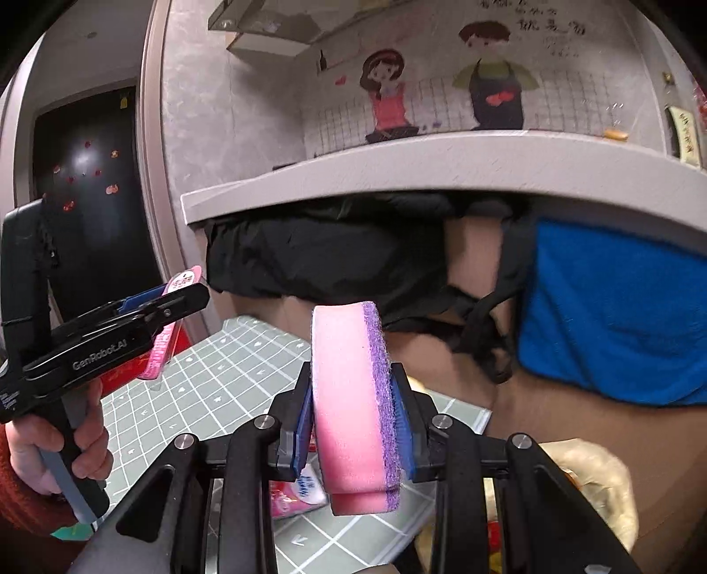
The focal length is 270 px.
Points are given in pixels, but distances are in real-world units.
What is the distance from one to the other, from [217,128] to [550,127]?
1096 mm

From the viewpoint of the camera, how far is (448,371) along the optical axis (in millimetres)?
344

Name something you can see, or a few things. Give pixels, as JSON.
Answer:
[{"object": "clear trash bag", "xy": [593, 477]}, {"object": "wrapper", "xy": [181, 282]}]

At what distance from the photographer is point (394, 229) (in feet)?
0.98

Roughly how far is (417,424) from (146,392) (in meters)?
0.59

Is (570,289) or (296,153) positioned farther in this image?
(296,153)

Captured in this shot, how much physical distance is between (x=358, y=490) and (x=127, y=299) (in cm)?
21.1

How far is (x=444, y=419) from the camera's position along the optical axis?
3.10 inches

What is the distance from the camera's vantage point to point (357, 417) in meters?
0.09

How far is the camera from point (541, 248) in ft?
0.66

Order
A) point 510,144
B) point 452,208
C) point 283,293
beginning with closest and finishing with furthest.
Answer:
point 510,144, point 452,208, point 283,293

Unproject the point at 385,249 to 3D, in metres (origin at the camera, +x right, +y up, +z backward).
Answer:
(0.040, 0.057, -0.312)

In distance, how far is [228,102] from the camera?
76.2 centimetres

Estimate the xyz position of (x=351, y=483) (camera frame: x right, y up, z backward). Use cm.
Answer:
(0.0, -7.0, -8.6)

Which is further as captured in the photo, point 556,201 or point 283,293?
point 283,293

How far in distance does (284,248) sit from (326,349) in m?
0.36

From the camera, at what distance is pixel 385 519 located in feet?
0.69

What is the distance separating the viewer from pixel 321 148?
1041 mm
